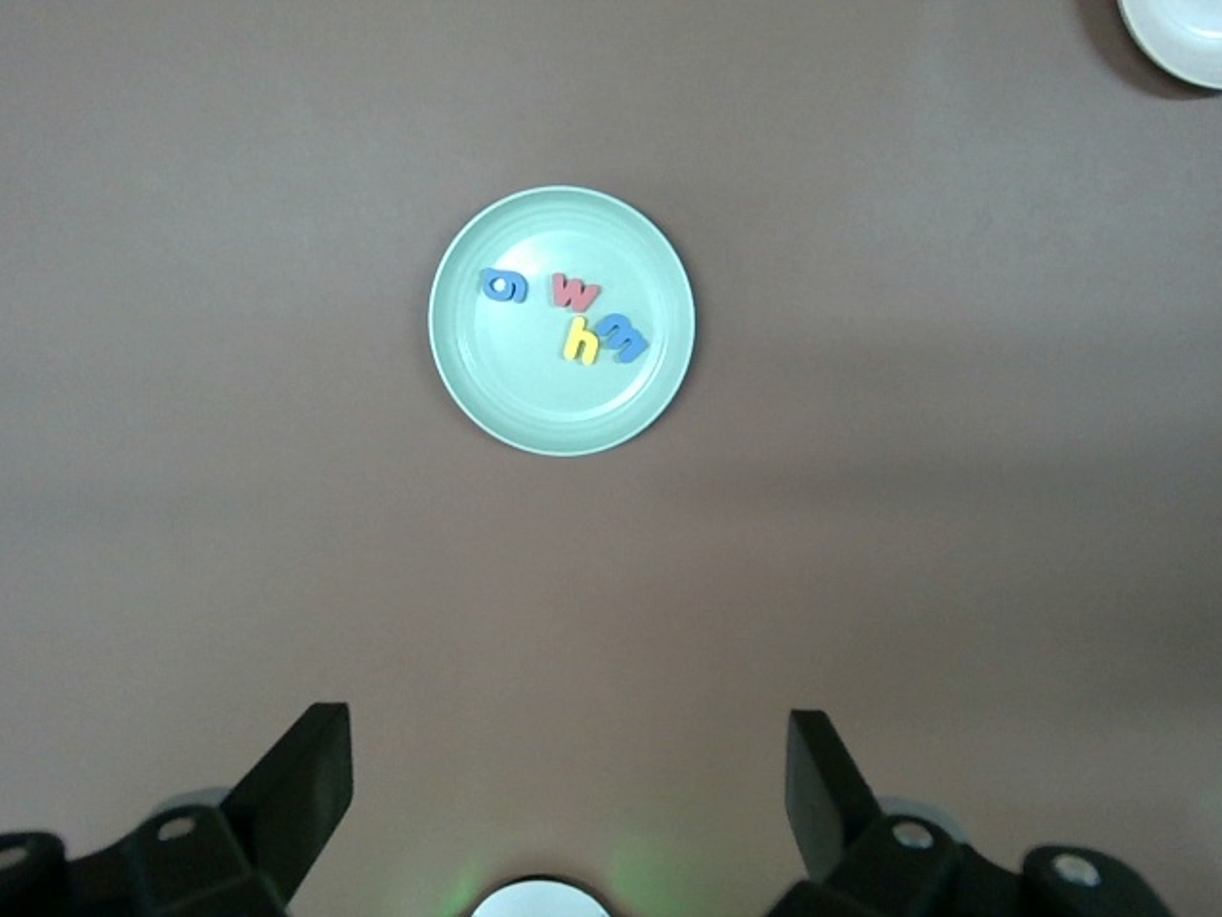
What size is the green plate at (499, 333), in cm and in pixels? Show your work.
Physical size ~ 19.9 cm
Edges: (562, 188), (562, 455)
Size in pixels = 455 - 188 = 267 px
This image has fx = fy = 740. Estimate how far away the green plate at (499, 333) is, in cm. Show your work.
Depth = focal length * physical size / size in pixels = 740 * 19.9 / 267 = 55.2 cm
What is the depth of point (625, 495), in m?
0.615
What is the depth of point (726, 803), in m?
0.691
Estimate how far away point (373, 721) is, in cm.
66.6
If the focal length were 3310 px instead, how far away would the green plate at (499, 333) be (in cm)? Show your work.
Depth = focal length * physical size / size in pixels = 3310 * 19.9 / 267 = 246.7 cm
